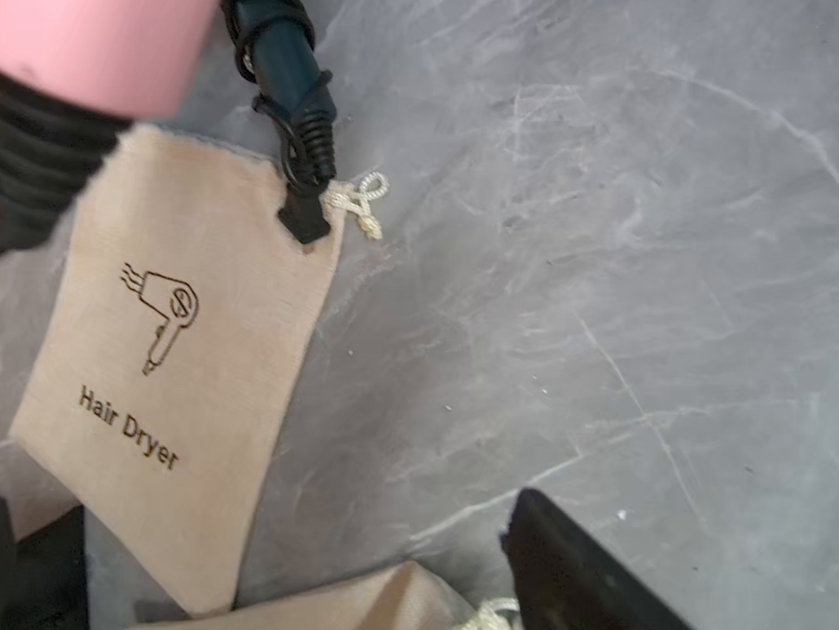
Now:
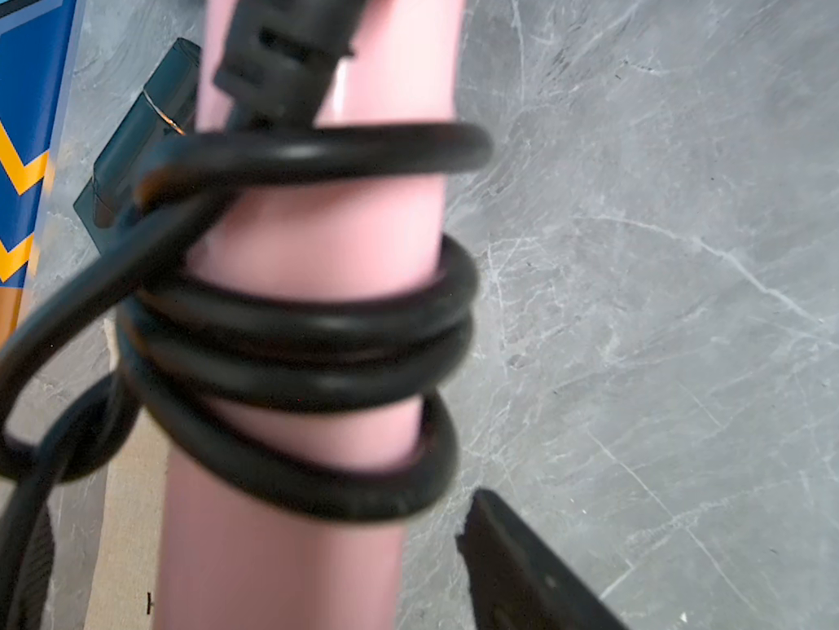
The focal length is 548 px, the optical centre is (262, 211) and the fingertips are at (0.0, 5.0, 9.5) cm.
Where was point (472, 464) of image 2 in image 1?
[434, 323]
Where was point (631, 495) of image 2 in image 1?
[603, 383]
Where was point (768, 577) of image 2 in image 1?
[732, 494]
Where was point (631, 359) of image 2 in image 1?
[650, 240]
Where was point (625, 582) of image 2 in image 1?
[568, 468]
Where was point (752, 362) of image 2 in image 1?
[797, 265]
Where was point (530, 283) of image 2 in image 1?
[556, 138]
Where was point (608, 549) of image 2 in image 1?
[560, 433]
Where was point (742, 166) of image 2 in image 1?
out of view
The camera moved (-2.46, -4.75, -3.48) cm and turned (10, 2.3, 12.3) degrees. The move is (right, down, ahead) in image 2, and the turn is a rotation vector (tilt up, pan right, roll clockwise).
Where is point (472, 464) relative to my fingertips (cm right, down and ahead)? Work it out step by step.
Match in image 1: (434, 323)
Lens distortion: small, but non-square pixels can throw off triangulation
Depth by eye ≈ 28.4 cm
Right of the camera ≈ 10.9 cm
Down from the camera ≈ 12.3 cm
From the fingertips = (right, down, depth) - fingertips = (10.9, 12.3, 28.4) - (0.0, 5.0, 9.5) = (10.9, 7.3, 18.9) cm
Between the fingers? no
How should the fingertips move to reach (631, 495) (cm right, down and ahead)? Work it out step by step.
Match in image 1: (603, 383)
Lens distortion: small, but non-square pixels can throw off triangulation
Depth by eye ≈ 24.6 cm
Right of the camera ≈ 16.6 cm
Down from the camera ≈ 11.9 cm
From the fingertips = (right, down, depth) - fingertips = (16.6, 11.9, 24.6) - (0.0, 5.0, 9.5) = (16.6, 6.9, 15.1) cm
Between the fingers? no
